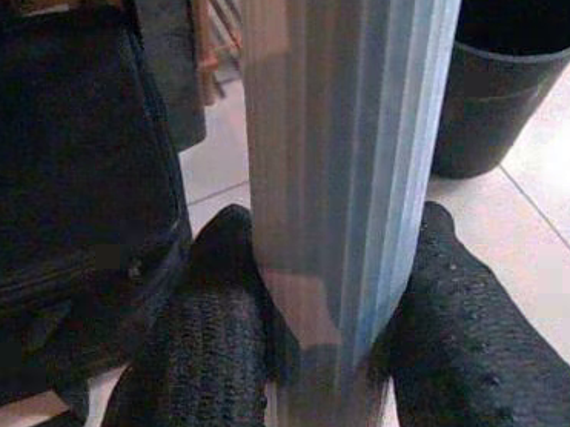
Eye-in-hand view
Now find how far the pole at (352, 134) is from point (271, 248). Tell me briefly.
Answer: About 1.9 centimeters, straight-line.
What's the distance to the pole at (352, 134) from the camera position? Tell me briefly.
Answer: 6.1 centimeters.
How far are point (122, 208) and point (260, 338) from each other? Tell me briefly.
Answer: Close to 55.4 centimeters.
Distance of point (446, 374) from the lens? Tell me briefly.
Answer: Depth: 6.6 centimeters.
